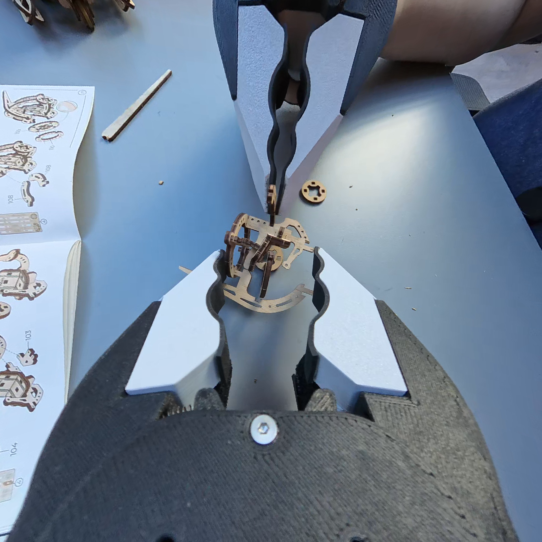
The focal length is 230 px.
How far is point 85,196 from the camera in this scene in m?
0.169

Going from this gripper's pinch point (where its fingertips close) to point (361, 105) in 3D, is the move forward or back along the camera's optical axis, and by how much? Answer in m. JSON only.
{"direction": "forward", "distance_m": 0.083}

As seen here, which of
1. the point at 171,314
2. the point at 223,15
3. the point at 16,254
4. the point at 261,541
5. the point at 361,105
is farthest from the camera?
the point at 361,105

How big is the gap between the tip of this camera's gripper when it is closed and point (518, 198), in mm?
258

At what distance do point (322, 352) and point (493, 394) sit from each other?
17.8 cm

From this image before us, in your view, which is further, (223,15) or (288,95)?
(288,95)

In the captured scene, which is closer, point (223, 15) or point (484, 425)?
point (223, 15)

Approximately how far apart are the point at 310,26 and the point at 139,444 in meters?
0.205

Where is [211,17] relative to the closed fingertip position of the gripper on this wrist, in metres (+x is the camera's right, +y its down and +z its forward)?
(-0.065, -0.265, 0.097)

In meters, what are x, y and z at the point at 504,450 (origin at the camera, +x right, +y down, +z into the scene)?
(0.154, 0.118, 0.150)

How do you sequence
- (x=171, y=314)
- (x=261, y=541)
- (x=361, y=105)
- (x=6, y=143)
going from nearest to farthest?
1. (x=261, y=541)
2. (x=171, y=314)
3. (x=6, y=143)
4. (x=361, y=105)

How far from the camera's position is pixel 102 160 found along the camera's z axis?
7.08 inches

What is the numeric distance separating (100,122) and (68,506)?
0.248 metres

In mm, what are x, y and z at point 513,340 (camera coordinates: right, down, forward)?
(188, 54, 176)

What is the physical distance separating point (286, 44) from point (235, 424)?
16.6 cm

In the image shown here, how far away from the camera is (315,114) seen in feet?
0.409

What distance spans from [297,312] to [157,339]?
10.4cm

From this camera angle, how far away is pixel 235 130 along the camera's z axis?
20.6 cm

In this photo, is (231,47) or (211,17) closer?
(231,47)

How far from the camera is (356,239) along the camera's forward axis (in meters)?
0.187

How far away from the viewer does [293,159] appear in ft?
0.430

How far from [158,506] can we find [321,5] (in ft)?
0.665

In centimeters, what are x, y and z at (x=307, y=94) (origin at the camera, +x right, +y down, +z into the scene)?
(2.0, -9.5, 12.2)

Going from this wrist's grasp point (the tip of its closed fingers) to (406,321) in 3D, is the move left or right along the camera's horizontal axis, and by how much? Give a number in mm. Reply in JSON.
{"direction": "right", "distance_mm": 102}

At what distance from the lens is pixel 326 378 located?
69mm

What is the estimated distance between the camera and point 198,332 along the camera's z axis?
7.8 cm

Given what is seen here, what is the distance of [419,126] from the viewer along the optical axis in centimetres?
23.8
